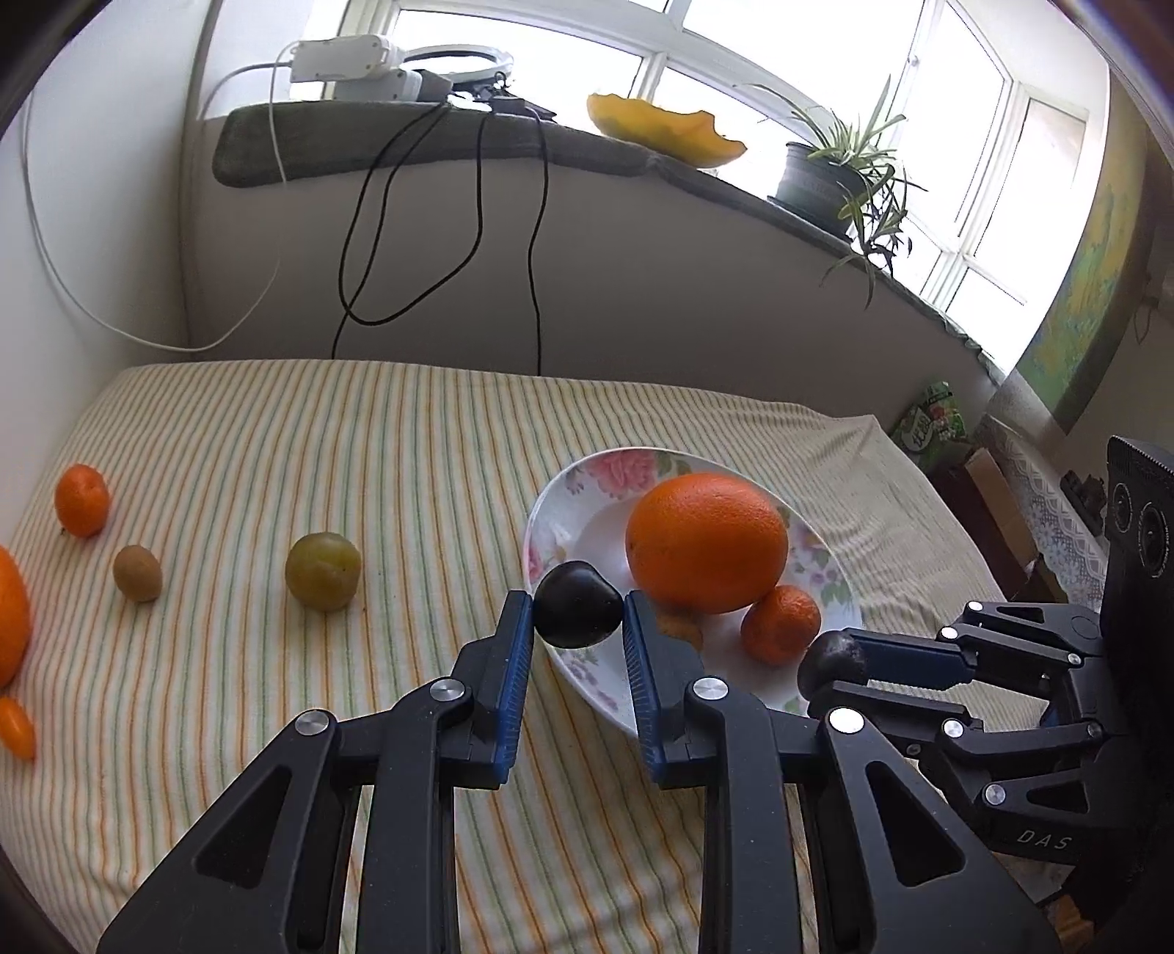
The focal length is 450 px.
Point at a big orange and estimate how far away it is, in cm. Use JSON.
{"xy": [706, 538], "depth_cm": 17.1}
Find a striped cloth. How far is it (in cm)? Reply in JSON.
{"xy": [226, 461], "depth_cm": 19.3}
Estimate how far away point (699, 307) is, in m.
0.484
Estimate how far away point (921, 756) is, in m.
0.084
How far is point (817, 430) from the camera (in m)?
0.413
